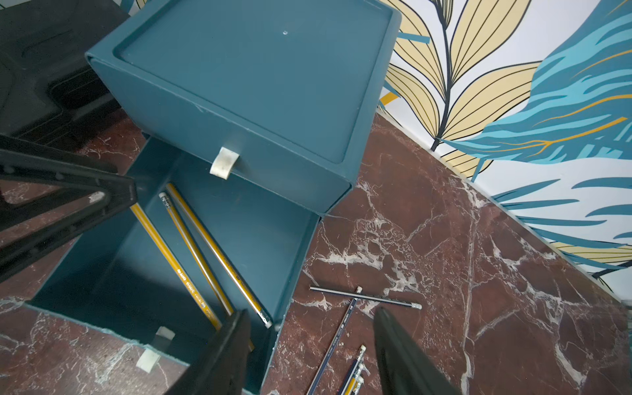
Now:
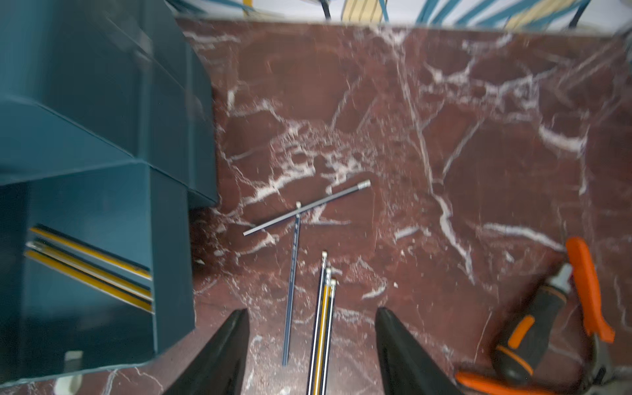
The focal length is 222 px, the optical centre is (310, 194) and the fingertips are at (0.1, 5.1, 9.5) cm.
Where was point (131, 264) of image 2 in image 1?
[233, 269]
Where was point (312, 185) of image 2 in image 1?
[375, 278]
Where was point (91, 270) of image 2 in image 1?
[193, 248]
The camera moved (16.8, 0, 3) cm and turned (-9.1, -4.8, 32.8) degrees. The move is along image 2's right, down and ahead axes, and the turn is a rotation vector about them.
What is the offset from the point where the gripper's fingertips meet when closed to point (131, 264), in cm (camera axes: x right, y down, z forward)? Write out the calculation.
Match in image 1: (233, 269)
Lens distortion: small
With the camera's turn undone = (233, 269) rotated by (9.1, 4.8, -32.8) degrees = (295, 255)
Disparity in x = 295 - 131 = 164 px
Pixels from centre = 295 - 310 = -15 px
Depth = (focal length · move right - pixels from centre · move ahead) / disparity = (222 · 16.8 - (-15) · 3) / 164 = (3729.6 - (-45)) / 164 = 3774.6 / 164 = 23.0 cm
Right of the camera ≈ -18.6 cm
Down from the camera ≈ 6.8 cm
Offset = (right, down, depth) - fingertips = (-18.6, 6.8, 23.0) - (0.1, 5.1, 9.5) = (-18.7, 1.7, 13.5) cm
Between the fingers? no
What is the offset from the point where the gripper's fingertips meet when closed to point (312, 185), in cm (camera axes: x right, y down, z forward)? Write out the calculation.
Match in image 1: (375, 278)
Lens distortion: small
With the camera's turn undone = (375, 278) rotated by (9.1, 4.8, -32.8) degrees = (418, 191)
Disparity in x = 418 - 312 = 106 px
Pixels from centre = 418 - 310 = 108 px
Depth = (focal length · move right - pixels from centre · move ahead) / disparity = (222 · 16.8 - 108 · 3) / 106 = (3729.6 - 324) / 106 = 3405.6 / 106 = 32.1 cm
Right of the camera = (x - centre x) · depth / focal length = (312 - 310) · 32.1 / 222 = 0.3 cm
Down from the camera = (y - centre y) · depth / focal length = (185 - 194) · 32.1 / 222 = -1.3 cm
Offset = (right, down, depth) - fingertips = (0.3, -1.3, 32.1) - (0.1, 5.1, 9.5) = (0.2, -6.4, 22.6) cm
Between the fingers? no
